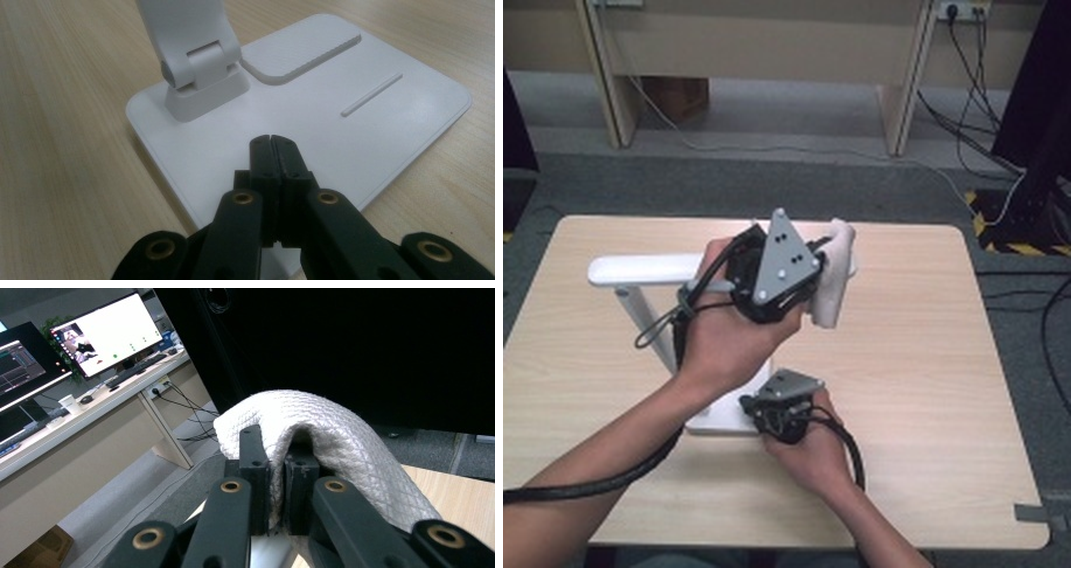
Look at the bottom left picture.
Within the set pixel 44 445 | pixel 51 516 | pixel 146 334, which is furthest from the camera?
pixel 146 334

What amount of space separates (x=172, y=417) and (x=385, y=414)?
130.5 cm

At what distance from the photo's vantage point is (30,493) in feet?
4.190

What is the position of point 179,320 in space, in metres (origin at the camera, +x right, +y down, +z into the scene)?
(-0.363, -0.578, 1.346)

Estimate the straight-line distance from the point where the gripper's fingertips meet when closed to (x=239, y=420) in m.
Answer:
0.020

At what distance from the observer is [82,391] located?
183.5 centimetres

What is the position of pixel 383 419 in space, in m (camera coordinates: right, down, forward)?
(0.681, -0.045, 1.260)

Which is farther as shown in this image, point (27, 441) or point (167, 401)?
point (167, 401)

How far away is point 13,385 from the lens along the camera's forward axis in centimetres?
148.8

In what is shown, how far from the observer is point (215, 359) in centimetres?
150.7

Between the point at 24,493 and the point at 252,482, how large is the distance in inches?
65.08

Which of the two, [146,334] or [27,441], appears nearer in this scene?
[27,441]

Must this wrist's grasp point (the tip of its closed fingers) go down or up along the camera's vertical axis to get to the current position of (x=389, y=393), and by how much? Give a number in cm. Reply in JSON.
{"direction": "up", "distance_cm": 16.6}

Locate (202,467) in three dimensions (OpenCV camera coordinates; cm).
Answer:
(-33.3, 29.0, 189.2)

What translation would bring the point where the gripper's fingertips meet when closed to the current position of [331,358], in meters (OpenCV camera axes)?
(0.385, -0.336, 1.078)

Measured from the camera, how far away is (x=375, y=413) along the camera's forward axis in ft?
4.154

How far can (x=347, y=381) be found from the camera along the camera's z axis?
122.8cm

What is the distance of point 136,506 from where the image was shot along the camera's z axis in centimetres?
181.7

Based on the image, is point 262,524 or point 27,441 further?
point 27,441

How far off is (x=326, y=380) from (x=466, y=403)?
0.572 m

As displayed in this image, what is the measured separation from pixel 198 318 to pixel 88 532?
164.4 cm

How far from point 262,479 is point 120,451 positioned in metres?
1.682

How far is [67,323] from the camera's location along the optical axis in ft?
5.193

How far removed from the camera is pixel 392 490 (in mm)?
85

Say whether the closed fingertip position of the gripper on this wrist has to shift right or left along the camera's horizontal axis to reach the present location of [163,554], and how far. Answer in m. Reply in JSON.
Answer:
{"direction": "left", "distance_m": 0.027}

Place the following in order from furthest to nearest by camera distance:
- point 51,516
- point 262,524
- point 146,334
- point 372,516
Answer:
point 146,334
point 51,516
point 262,524
point 372,516

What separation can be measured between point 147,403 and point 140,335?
578 mm
